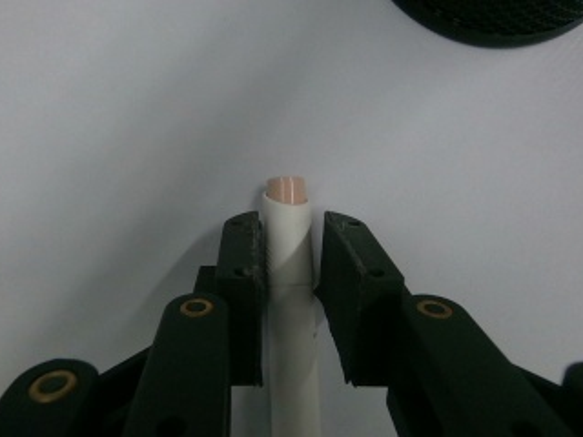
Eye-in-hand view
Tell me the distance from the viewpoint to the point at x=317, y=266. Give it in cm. 10.3 cm
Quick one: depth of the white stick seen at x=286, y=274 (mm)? 95 mm
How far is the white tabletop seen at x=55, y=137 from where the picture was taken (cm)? 11.3 cm
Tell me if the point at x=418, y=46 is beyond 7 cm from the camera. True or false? true
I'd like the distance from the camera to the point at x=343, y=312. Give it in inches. 3.2 in
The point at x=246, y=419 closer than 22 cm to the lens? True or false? true
